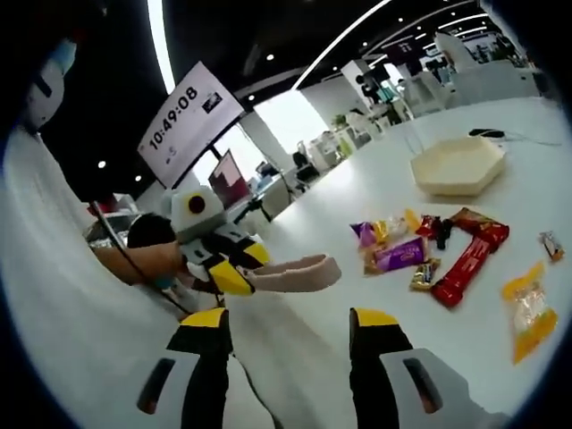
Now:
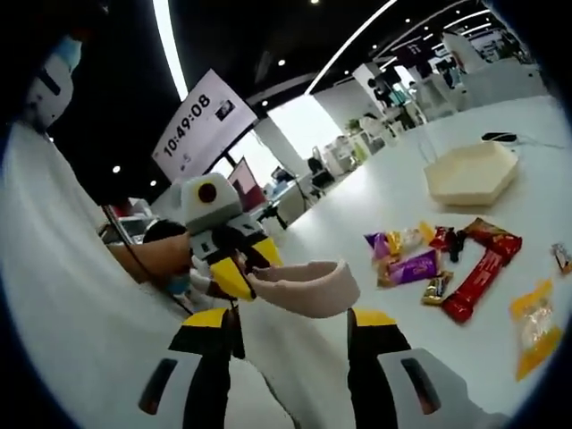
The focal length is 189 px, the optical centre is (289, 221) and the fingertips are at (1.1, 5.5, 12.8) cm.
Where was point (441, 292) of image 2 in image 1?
[429, 278]
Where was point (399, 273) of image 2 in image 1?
[385, 260]
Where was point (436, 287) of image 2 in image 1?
[424, 273]
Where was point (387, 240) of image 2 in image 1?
[373, 229]
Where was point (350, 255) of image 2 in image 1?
[336, 243]
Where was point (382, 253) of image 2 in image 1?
[368, 241]
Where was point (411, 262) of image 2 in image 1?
[398, 249]
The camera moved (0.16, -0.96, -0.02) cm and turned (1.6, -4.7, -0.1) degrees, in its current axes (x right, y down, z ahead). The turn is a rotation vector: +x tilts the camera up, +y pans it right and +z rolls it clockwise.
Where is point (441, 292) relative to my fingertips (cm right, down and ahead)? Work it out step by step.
In image 1: (429, 278)
Lens distortion: too large to triangulate
Depth by eye ~ 13.7 cm
Right of the camera ~ 15.5 cm
Down from the camera ~ 7.3 cm
From the fingertips = (right, down, depth) - fingertips = (15.5, 7.3, 13.7) - (1.1, 5.5, 12.8) = (14.4, 1.8, 0.9) cm
If I closed now, would that point be between the fingertips? no
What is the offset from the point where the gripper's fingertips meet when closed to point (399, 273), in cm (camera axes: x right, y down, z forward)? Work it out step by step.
In image 1: (385, 260)
Lens distortion: too large to triangulate
Depth by eye ~ 19.6 cm
Right of the camera ~ 13.3 cm
Down from the camera ~ 6.3 cm
From the fingertips = (right, down, depth) - fingertips = (13.3, 6.3, 19.6) - (1.1, 5.5, 12.8) = (12.2, 0.8, 6.8) cm
If I closed now, would that point be between the fingertips? no
